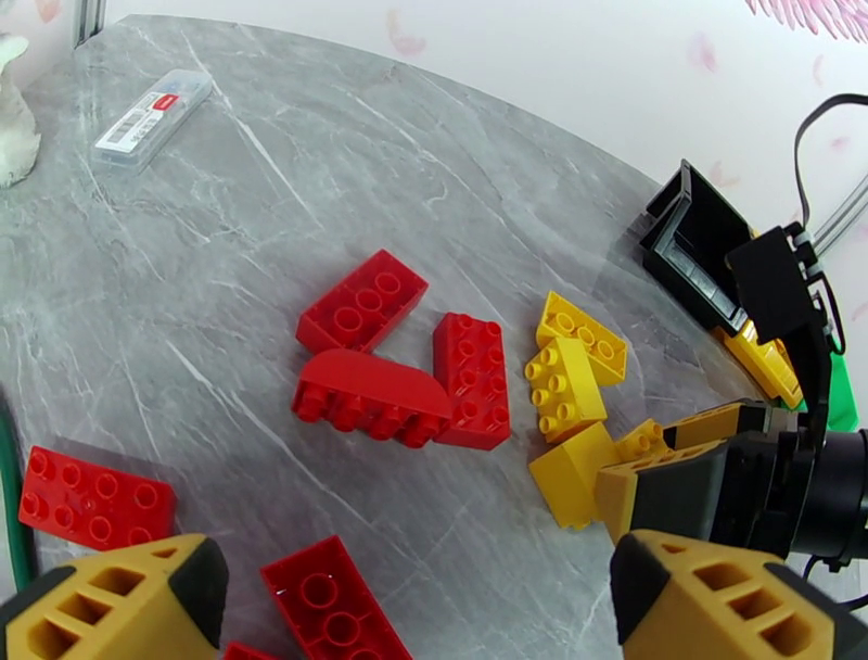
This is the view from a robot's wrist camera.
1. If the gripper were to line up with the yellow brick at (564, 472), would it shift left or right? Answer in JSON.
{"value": "right"}
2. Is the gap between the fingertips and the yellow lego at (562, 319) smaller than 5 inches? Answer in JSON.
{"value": false}
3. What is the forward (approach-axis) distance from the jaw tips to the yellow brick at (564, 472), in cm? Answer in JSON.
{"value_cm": 9.2}
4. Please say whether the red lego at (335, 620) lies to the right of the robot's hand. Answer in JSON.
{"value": false}
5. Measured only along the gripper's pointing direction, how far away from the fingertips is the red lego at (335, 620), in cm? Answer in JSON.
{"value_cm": 1.7}
